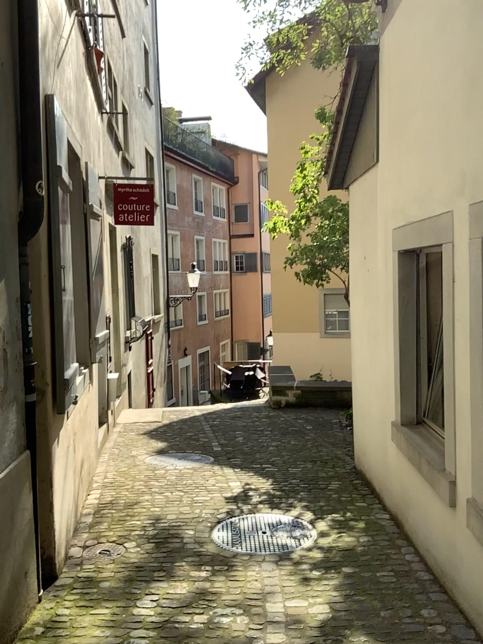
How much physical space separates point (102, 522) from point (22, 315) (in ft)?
6.49

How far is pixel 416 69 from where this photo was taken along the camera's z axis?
136 inches

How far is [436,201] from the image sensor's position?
3092 millimetres

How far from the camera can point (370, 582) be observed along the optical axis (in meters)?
3.29

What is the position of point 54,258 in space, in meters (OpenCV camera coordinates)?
(-1.05, -0.36, 3.43)

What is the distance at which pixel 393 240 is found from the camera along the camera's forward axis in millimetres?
4004

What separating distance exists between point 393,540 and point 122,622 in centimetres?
185

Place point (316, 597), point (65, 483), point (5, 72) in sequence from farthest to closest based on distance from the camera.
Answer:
point (65, 483) → point (316, 597) → point (5, 72)

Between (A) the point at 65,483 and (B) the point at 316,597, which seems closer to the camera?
(B) the point at 316,597

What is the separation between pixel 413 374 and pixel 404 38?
2.19 metres

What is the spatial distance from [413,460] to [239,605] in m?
1.38

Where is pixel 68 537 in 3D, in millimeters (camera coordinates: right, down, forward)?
(-1138, 1416, 4054)

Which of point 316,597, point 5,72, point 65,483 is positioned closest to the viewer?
point 5,72

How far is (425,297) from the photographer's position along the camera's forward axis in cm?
409

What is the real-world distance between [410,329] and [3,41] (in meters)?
2.97

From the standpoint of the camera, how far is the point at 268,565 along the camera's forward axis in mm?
3584

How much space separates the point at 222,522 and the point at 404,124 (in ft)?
9.72

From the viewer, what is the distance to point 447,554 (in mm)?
3104

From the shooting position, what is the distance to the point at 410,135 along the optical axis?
358 cm

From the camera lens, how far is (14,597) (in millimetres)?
2854

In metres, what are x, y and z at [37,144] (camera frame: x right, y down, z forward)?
(-1.03, -0.90, 3.07)
